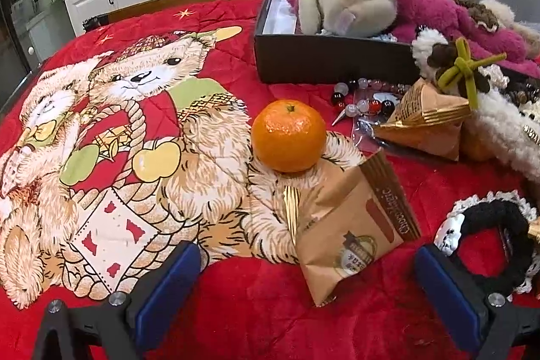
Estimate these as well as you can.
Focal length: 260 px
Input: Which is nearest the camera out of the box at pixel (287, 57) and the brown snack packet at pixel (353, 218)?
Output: It's the brown snack packet.
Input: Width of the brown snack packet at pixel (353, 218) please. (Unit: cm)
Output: The brown snack packet at pixel (353, 218): about 4.6 cm.
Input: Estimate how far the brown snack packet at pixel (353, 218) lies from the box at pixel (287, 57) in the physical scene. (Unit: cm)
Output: Somewhere around 12.6 cm.
